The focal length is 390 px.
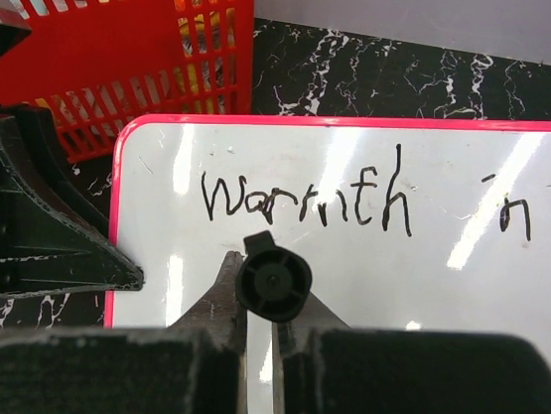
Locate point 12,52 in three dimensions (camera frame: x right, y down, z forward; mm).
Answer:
(-225, -133, 328)

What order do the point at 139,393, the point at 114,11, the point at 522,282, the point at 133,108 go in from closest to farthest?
1. the point at 139,393
2. the point at 522,282
3. the point at 114,11
4. the point at 133,108

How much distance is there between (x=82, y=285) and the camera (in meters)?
0.23

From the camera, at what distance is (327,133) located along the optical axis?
23.1cm

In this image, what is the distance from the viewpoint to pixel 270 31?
0.62 m

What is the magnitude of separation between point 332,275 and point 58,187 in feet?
0.58

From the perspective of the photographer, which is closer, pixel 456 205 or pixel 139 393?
pixel 139 393

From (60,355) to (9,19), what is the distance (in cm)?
21.7

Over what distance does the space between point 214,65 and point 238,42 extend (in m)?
0.04

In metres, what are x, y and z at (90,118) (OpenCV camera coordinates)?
(-0.198, -0.095, 0.413)

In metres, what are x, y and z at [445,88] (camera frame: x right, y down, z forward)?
(0.227, -0.158, 0.524)

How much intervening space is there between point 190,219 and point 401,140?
0.440ft

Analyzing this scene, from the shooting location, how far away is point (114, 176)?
0.812ft

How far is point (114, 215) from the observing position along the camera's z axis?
246 millimetres

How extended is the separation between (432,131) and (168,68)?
0.909ft

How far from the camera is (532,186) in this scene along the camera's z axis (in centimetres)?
21.5

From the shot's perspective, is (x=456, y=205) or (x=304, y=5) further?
(x=304, y=5)

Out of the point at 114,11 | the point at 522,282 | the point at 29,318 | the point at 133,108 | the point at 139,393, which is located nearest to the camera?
the point at 139,393

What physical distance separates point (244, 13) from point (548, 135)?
276 mm

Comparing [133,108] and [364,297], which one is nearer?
[364,297]

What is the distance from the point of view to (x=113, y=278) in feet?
0.77

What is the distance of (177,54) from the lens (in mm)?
382

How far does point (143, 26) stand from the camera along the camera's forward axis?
1.134 ft
